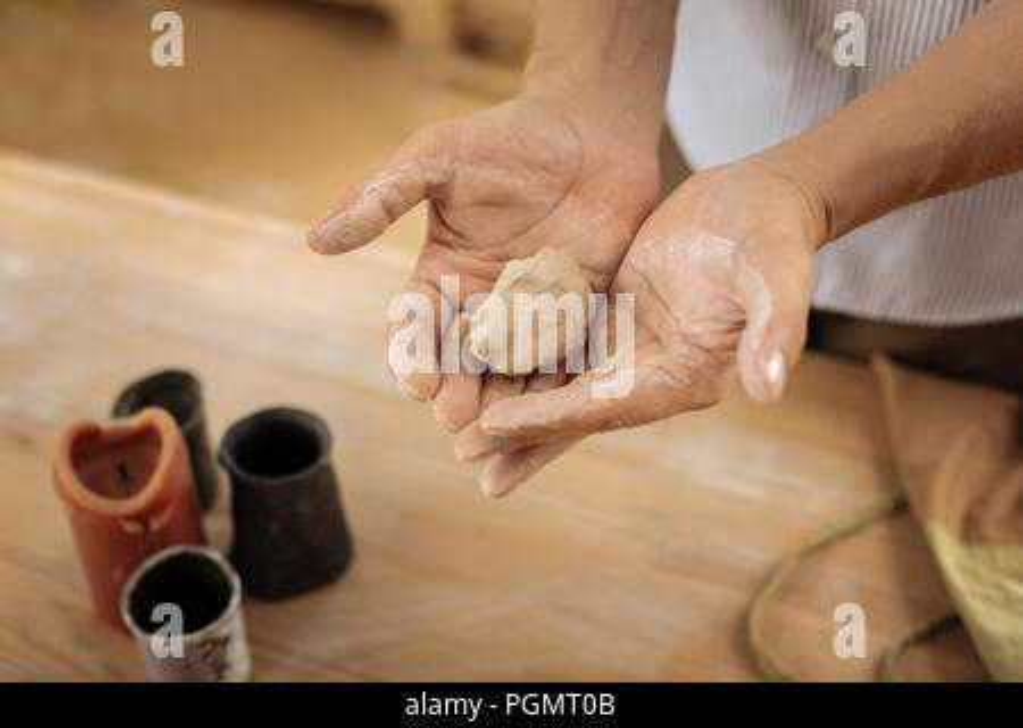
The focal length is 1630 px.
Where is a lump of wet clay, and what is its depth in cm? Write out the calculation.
Location: (533, 315)
Endpoints: (487, 362), (576, 265)
Span in the image = √((576 - 487)² + (362 - 265)²) = 132 px
Actual span ≈ 6.0 cm
Distance from the camera = focal length × actual span / span in the image = 1630 × 6.0 / 132 = 74.1 cm
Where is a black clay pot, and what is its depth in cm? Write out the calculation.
Location: (285, 503)
Endpoints: (271, 410), (296, 594)
Span in the image = √((296 - 271)² + (594 - 410)²) = 186 px
Actual span ≈ 9.0 cm
Distance from the camera = focal length × actual span / span in the image = 1630 × 9.0 / 186 = 78.9 cm
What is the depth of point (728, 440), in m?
0.884
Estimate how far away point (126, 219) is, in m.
1.029
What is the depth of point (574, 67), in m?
0.820
